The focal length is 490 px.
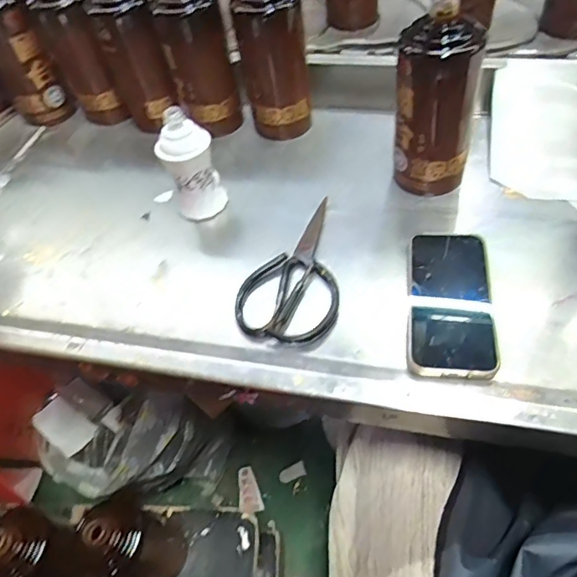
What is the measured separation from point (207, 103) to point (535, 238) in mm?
421

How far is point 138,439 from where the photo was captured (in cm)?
80.1

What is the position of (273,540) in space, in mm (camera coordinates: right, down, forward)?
(-26, 441, 849)

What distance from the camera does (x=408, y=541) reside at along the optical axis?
16.83 inches

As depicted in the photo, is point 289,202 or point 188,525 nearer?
point 289,202

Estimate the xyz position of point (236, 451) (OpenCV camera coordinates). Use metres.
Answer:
(-0.111, 0.351, 1.050)

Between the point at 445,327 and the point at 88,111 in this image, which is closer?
the point at 445,327

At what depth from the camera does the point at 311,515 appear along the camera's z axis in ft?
3.302

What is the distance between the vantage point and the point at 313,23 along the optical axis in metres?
0.773

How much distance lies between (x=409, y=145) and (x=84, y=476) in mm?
757

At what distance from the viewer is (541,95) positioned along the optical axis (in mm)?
593

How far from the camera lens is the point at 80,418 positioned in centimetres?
86.8

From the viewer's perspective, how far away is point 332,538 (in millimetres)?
500

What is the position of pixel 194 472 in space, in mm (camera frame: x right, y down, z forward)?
(-193, 382, 1014)

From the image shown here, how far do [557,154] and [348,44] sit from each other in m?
0.325

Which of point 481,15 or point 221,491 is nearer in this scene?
point 481,15

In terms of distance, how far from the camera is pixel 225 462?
104.3 centimetres

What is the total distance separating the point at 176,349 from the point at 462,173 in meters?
0.358

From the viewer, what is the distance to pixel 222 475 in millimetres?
1030

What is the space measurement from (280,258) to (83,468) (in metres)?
0.612

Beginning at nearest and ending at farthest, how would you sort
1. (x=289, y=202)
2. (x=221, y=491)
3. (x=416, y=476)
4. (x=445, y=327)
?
(x=445, y=327) → (x=416, y=476) → (x=289, y=202) → (x=221, y=491)

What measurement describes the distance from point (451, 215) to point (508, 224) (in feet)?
0.196

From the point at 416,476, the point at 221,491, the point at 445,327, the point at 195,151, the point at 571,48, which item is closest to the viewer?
the point at 445,327
